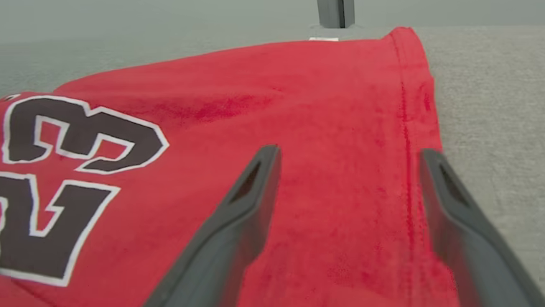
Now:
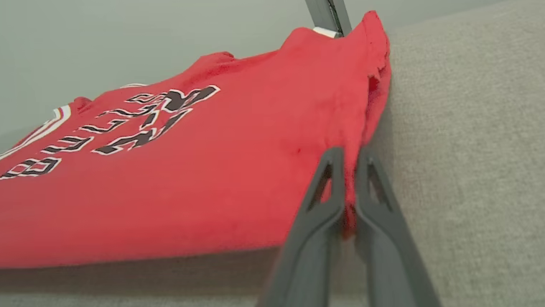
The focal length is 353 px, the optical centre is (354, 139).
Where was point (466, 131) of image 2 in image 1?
[502, 142]
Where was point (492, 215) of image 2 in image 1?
[534, 233]
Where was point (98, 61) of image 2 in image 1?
out of view
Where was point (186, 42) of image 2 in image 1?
out of view
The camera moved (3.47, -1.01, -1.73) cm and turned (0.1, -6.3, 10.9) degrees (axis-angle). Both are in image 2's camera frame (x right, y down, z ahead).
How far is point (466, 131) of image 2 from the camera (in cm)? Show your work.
In image 1: (502, 142)
Lens distortion: small
Without the rotation = (502, 142) rotated by (-0.1, 6.3, -10.9) degrees = (548, 109)
Parallax in x = 548 - 466 = 82 px
Pixels from centre = 548 - 354 = 194 px
Depth = (focal length × move right - pixels from centre × move ahead) / parallax = (353 × 3.47 - 194 × (-1.73)) / 82 = (1224.91 - (-335.62)) / 82 = 1560.53 / 82 = 19.0 cm
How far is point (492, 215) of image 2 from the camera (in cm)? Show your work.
In image 1: (534, 233)
Lens distortion: small
Without the rotation = (534, 233) rotated by (-0.1, 6.3, -10.9) degrees = (602, 198)
Parallax in x = 602 - 492 = 110 px
Pixels from centre = 602 - 354 = 248 px
Depth = (focal length × move right - pixels from centre × move ahead) / parallax = (353 × 3.47 - 248 × (-1.73)) / 110 = (1224.91 - (-429.04)) / 110 = 1653.95 / 110 = 15.0 cm
